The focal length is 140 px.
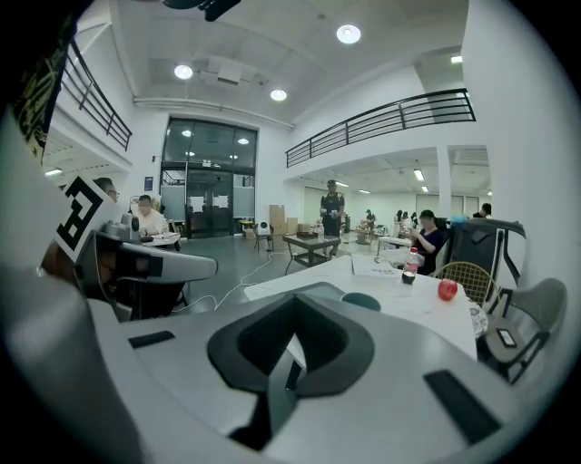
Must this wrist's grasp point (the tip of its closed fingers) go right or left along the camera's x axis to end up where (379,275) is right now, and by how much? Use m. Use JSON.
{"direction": "right", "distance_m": 0.343}

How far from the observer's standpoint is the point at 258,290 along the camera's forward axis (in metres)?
0.479

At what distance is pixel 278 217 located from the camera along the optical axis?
5823 mm

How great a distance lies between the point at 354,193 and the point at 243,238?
5.266 meters

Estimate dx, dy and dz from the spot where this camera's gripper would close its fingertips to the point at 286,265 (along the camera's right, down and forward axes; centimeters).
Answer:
(-15.8, 64.6, 250.4)

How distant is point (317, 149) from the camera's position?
418.7 centimetres

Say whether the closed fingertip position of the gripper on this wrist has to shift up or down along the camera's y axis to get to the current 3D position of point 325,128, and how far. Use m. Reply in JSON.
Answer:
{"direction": "up", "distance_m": 3.384}

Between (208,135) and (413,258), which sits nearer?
(413,258)

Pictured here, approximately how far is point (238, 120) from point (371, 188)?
239.73 inches

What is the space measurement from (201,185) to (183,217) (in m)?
1.363

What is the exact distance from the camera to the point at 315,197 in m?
6.915

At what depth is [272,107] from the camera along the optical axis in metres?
4.101

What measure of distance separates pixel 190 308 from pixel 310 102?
621.4 cm

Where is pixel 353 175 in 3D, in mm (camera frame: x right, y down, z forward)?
(2140, -2004, 4602)

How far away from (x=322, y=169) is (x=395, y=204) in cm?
357.2

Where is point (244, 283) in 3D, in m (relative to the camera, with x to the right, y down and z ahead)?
(-0.740, 0.784, 1.880)

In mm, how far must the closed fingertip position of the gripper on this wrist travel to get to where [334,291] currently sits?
434

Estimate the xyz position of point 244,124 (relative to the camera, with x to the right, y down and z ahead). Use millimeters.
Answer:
(-2033, -4276, 4567)

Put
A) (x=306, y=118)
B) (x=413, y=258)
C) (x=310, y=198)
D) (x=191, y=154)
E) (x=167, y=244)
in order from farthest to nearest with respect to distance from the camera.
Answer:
1. (x=310, y=198)
2. (x=306, y=118)
3. (x=191, y=154)
4. (x=167, y=244)
5. (x=413, y=258)

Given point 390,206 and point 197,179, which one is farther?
point 390,206

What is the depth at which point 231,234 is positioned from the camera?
523.4 cm

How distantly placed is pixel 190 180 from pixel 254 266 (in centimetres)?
422.9

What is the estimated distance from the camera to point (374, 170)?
3.769 metres

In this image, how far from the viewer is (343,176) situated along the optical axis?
193.50 inches

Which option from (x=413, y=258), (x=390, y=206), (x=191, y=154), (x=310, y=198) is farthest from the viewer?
(x=310, y=198)

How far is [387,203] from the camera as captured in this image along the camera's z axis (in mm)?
5306

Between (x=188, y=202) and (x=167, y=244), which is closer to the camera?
(x=167, y=244)
